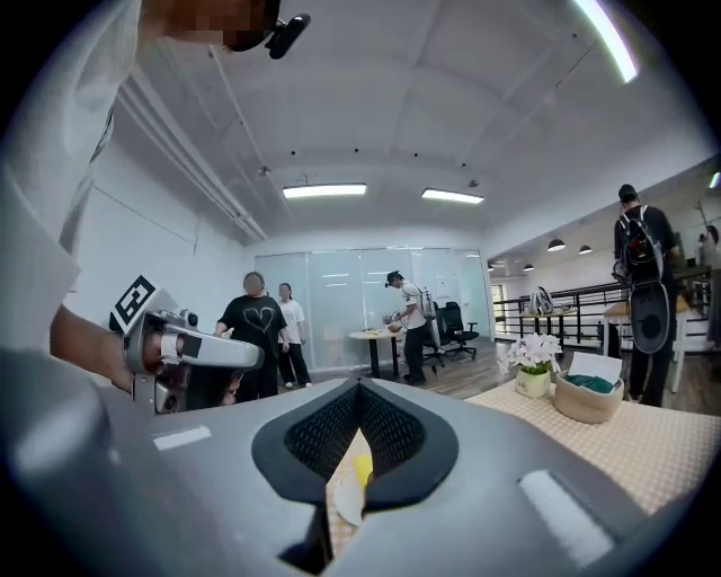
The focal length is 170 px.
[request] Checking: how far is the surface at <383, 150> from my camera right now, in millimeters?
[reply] 2372 mm.
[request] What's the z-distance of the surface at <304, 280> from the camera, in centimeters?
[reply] 316.0 cm.
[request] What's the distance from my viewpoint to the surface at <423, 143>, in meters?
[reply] 2.211 m.
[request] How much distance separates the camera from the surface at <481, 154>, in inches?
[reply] 89.2 in.
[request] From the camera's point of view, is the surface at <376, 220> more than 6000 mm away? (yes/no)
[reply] No.
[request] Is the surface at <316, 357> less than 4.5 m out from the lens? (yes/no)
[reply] Yes.
